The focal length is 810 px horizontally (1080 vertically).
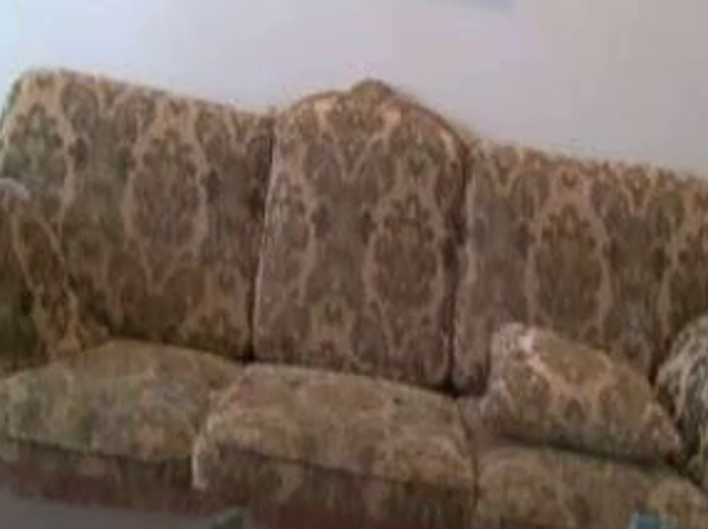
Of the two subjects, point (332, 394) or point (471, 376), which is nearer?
point (332, 394)

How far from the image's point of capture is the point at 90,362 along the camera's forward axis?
1.869 m

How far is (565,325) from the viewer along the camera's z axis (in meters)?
2.102

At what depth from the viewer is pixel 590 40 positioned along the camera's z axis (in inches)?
94.49

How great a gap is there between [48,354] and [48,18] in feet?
3.162

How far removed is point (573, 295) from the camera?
2.108m

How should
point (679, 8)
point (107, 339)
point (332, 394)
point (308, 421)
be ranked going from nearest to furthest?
point (308, 421) < point (332, 394) < point (107, 339) < point (679, 8)

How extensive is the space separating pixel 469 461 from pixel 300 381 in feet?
1.560

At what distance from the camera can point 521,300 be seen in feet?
6.945

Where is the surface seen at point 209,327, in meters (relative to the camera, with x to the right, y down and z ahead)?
(-0.381, 0.124, 2.148)

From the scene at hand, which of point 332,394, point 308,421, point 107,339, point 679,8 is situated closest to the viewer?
point 308,421

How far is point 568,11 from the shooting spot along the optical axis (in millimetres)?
2398

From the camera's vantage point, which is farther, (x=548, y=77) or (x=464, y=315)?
(x=548, y=77)

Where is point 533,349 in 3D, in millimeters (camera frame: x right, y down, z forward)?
(423, 150, 1875)

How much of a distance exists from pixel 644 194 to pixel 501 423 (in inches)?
28.47

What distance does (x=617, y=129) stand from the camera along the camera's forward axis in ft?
7.913

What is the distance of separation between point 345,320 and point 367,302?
2.69 inches

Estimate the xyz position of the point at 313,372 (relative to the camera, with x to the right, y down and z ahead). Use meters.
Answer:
(-0.101, 0.202, 2.035)

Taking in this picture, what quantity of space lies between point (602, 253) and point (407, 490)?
877 mm

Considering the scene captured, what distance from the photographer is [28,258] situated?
1.847m

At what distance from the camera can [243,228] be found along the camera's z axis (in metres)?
2.183

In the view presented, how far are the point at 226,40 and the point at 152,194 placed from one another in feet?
1.581

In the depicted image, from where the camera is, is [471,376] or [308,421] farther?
[471,376]
